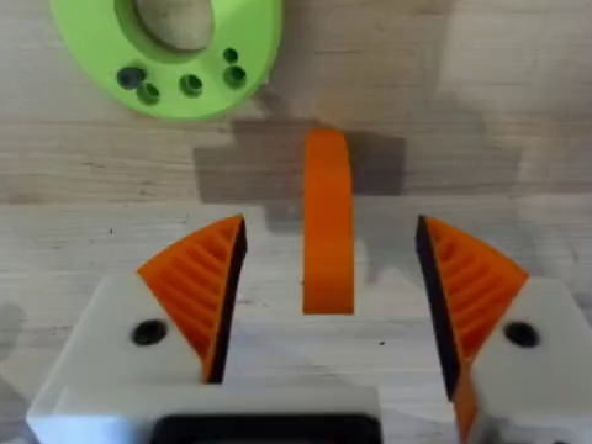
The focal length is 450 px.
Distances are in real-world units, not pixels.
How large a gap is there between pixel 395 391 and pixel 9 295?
0.866ft

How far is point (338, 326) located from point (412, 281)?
5.8cm

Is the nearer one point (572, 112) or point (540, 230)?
point (572, 112)

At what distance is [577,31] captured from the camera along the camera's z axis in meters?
0.19

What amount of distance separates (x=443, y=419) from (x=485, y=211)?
0.19 metres

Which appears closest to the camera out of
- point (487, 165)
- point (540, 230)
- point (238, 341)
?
point (487, 165)

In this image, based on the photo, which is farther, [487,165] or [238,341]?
[238,341]

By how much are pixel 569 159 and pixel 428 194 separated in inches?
2.92

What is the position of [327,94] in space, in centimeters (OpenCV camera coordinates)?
(1.5, -6.1, 21.2)

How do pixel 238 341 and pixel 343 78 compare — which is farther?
pixel 238 341

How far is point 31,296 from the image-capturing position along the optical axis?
28.9 centimetres

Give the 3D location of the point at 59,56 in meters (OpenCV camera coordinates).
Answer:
(-0.105, -0.074, 0.208)

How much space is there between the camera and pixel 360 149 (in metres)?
0.23

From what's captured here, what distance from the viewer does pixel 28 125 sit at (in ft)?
0.74

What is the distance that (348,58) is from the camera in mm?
203

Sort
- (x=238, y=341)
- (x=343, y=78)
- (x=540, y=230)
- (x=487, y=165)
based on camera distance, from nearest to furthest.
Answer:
(x=343, y=78)
(x=487, y=165)
(x=540, y=230)
(x=238, y=341)

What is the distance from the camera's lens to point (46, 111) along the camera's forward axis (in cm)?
22.3

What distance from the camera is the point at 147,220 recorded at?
25.5cm

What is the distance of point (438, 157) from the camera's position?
22.8 cm

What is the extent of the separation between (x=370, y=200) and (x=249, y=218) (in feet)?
0.22

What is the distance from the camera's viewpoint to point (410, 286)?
27.5cm

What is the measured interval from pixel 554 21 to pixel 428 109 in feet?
0.21

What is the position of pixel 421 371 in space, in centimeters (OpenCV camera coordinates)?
(9.0, 10.7, 31.9)
